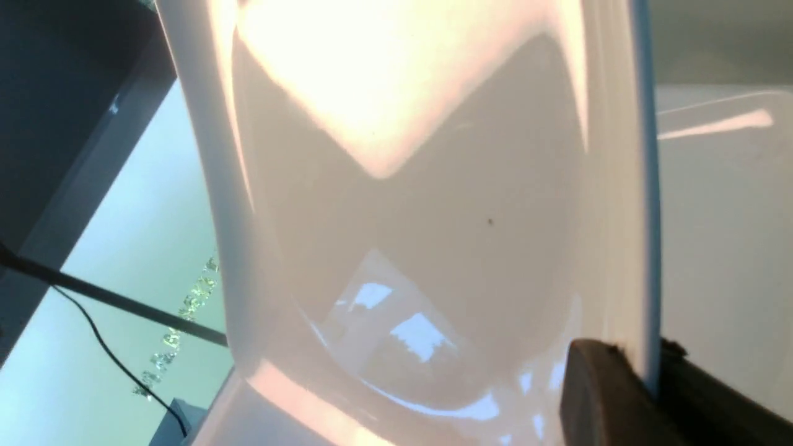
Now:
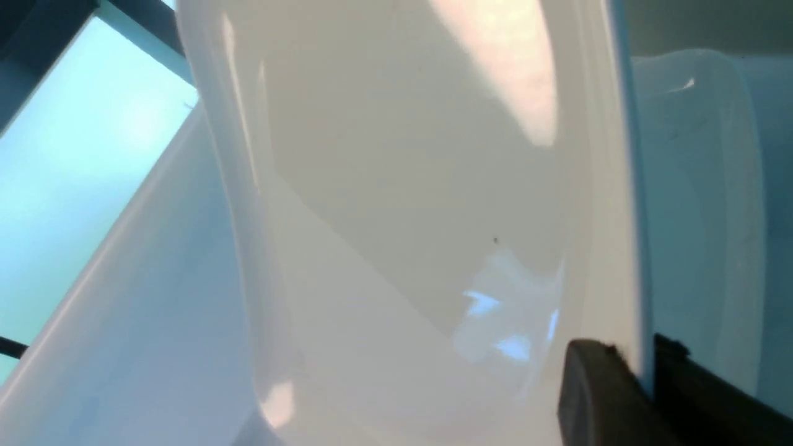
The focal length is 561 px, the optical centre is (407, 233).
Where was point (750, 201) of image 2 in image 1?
out of view
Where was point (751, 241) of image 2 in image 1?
out of view
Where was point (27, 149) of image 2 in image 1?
[160, 162]
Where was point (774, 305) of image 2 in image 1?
out of view
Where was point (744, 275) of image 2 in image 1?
out of view
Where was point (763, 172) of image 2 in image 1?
out of view
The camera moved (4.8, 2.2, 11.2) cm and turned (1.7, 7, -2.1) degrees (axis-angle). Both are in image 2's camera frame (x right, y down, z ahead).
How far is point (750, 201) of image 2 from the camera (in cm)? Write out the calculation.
In image 1: out of view, so can't triangulate
Depth by eye ≈ 23.1 cm
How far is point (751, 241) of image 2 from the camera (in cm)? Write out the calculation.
In image 1: out of view, so can't triangulate
Depth by eye ≈ 22.3 cm
